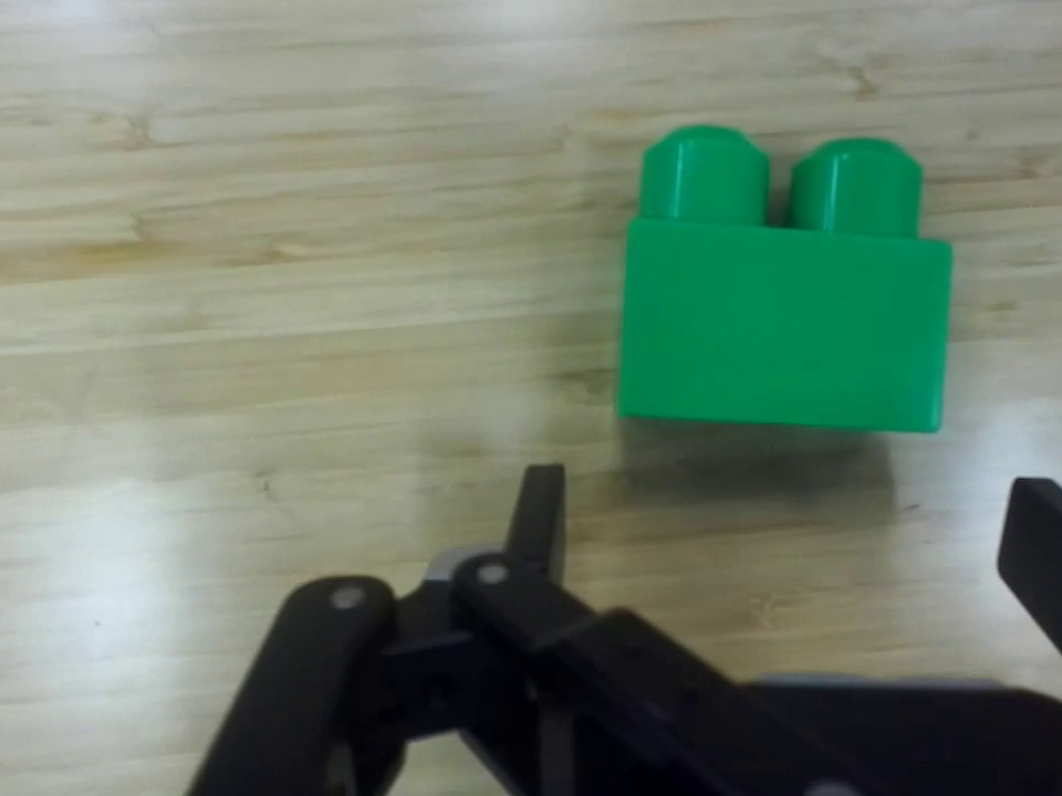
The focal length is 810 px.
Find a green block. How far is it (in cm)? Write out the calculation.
Pixel: (783, 316)
Edge pixels: (626, 268), (950, 290)
Span in pixels = sqrt((950 - 626)**2 + (290 - 268)**2) = 325 px
True span ~ 6.3 cm
Depth = focal length * true span / span in pixels = 810 * 6.3 / 325 = 15.7 cm
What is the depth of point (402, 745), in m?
0.113
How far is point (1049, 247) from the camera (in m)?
0.190
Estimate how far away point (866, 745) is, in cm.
8.6
